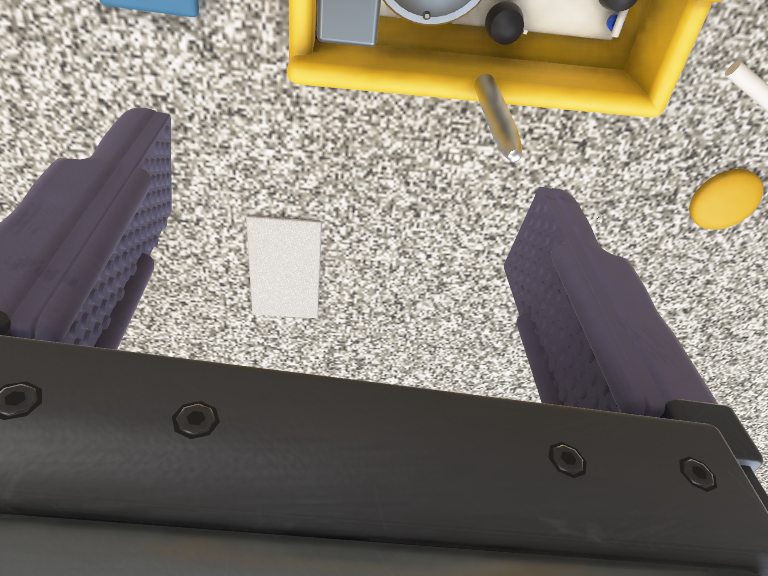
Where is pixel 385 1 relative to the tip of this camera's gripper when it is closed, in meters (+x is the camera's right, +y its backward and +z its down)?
(0.009, -0.354, -0.233)

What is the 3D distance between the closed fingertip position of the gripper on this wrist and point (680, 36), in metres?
0.490

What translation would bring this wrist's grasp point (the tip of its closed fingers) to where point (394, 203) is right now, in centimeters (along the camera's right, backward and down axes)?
(2.2, -58.6, -8.7)

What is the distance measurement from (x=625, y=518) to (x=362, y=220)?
0.703m

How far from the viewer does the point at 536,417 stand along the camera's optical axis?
2.81 inches

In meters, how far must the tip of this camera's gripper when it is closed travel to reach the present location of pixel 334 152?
0.556

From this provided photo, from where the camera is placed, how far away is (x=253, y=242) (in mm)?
765

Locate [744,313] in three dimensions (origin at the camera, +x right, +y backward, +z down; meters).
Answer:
(0.570, -0.887, 0.040)

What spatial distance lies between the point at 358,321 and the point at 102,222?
782 millimetres

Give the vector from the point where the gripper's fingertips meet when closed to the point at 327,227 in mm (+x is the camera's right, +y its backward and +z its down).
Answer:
(-69, -608, -58)

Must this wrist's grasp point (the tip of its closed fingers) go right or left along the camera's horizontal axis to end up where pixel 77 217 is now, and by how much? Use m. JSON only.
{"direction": "left", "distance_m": 0.045}

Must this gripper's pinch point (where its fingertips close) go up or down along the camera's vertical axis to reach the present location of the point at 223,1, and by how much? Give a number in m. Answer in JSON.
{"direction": "up", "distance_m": 0.268}

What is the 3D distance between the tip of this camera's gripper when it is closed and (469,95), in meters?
0.422

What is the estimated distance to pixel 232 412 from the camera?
0.062 meters

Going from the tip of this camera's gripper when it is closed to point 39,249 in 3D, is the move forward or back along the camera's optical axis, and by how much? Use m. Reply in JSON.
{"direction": "back", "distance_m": 0.064}

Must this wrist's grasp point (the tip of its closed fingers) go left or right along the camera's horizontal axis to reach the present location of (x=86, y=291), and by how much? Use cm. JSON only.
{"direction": "left", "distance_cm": 3.9}

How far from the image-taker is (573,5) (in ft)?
1.795

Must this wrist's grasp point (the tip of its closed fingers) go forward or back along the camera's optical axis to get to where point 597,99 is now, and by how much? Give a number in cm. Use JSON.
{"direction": "forward", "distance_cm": 38.7}

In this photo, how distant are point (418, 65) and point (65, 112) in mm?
413

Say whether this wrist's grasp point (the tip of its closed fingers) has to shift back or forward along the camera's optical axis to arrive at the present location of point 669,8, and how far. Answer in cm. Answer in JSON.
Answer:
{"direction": "forward", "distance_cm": 36.6}
